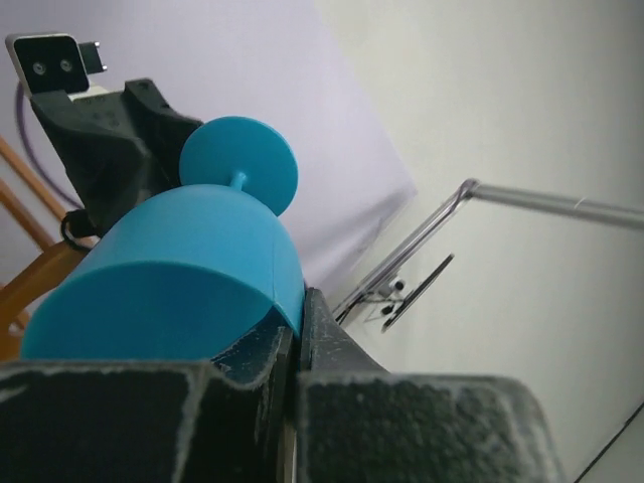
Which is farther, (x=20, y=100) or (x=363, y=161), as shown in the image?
(x=363, y=161)

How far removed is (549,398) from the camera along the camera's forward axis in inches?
61.43

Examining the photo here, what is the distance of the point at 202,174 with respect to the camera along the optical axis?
24.2 cm

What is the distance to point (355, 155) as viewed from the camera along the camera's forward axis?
97.3 cm

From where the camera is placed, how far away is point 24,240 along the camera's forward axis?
0.701 meters

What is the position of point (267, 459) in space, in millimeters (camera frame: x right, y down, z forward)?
(-9, 36, 65)

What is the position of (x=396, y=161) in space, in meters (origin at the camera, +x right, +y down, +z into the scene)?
(0.200, -0.218, 1.040)

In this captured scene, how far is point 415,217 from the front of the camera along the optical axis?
3.673ft

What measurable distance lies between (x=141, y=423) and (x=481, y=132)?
124.9 centimetres

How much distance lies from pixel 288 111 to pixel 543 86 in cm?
83.8

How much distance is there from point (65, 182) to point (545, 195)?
907 millimetres

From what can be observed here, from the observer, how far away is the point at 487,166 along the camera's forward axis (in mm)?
1175

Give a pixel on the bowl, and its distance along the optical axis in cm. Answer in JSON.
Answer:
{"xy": [192, 262], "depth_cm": 10.5}

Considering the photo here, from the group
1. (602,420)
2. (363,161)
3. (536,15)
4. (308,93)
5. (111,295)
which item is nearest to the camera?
(111,295)

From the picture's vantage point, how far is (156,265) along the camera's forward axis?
0.106 metres

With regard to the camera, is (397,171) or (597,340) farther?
(597,340)

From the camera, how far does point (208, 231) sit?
4.84 inches

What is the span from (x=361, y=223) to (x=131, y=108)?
2.560 feet
